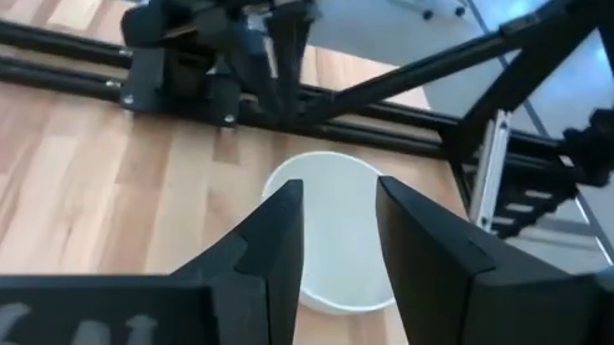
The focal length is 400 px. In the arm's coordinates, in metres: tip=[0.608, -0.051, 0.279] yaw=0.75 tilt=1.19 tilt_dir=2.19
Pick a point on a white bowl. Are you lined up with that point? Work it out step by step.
White bowl: at (345, 288)
Going straight down, the gripper lands: below the image
Offset right in the image ~ 0.117 m
Offset up in the image ~ 0.108 m
Image right, in the arm's axes = (cos(yaw), sin(yaw)) = (cos(0.75), sin(0.75)) = (0.732, 0.682)
Image up, in the arm's axes = (-sin(yaw), cos(yaw)) = (-0.682, 0.732)
Move = offset right * image right + offset up * image up = 0.117 * (0.732, 0.682) + 0.108 * (-0.682, 0.732) = (0.012, 0.159) m
Goal = tip + move = (0.608, -0.051) + (0.012, 0.159) = (0.620, 0.108) m
Distance to move = sqrt(0.012**2 + 0.159**2) = 0.159 m
Lined up (within 0.02 m)? 0.159 >= 0.02, so no
